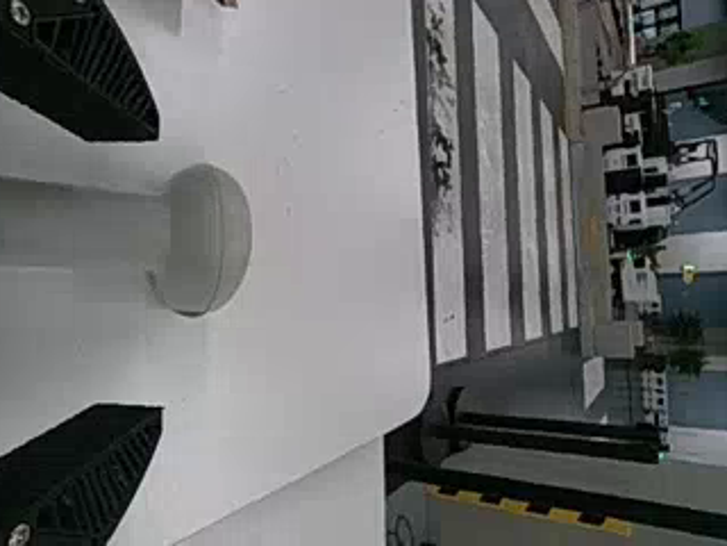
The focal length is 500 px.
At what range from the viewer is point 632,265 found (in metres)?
8.149

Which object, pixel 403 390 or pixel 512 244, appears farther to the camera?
pixel 512 244

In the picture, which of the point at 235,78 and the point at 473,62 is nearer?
the point at 235,78

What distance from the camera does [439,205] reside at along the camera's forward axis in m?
2.531

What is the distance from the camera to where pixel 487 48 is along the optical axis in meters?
3.400

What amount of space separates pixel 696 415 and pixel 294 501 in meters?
15.316

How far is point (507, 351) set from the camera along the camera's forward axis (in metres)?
3.409

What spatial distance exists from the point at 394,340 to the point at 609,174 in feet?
29.757

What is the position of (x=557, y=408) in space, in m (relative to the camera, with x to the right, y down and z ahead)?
(1.818, 1.271, 4.697)

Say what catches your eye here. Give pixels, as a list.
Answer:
- scanner [207, 242]

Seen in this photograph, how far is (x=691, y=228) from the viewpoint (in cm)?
1334.7

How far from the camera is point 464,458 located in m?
2.435

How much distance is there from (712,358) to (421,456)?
13.665 m

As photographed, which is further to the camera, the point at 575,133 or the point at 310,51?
the point at 575,133

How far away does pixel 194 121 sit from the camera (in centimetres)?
28.1

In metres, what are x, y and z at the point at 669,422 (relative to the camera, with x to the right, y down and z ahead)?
(7.880, 3.850, 12.991)

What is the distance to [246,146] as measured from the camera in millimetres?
316

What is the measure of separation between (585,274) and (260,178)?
6497mm
